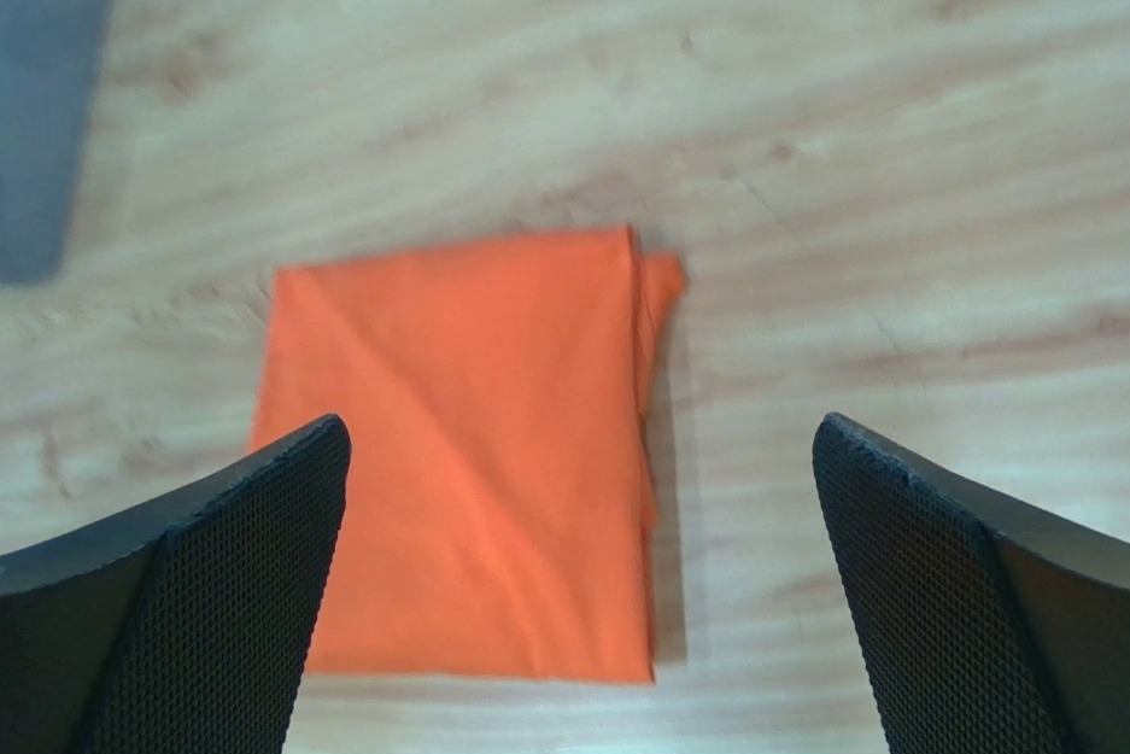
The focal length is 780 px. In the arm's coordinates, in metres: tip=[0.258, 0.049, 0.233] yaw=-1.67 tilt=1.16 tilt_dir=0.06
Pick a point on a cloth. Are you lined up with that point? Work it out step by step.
Cloth: at (472, 348)
Going straight down, the gripper lands at: (769, 484)
Error right in the image ≈ -0.141 m
Error up in the image ≈ 0.070 m
Image right, in the arm's axes = (cos(yaw), sin(yaw)) = (cos(-1.67), sin(-1.67)) = (-0.099, -0.995)
Image up, in the arm's axes = (-sin(yaw), cos(yaw)) = (0.995, -0.099)
Move = error right × image right + error up × image up = -0.141 × (-0.099, -0.995) + 0.070 × (0.995, -0.099) = (0.084, 0.133) m
Target = tip + move = (0.258, 0.049) + (0.084, 0.133) = (0.342, 0.182) m
Length of the move = √(0.084² + 0.133²) = 0.157 m
Lined up (within 0.02 m)? 0.157 ≥ 0.02, so no
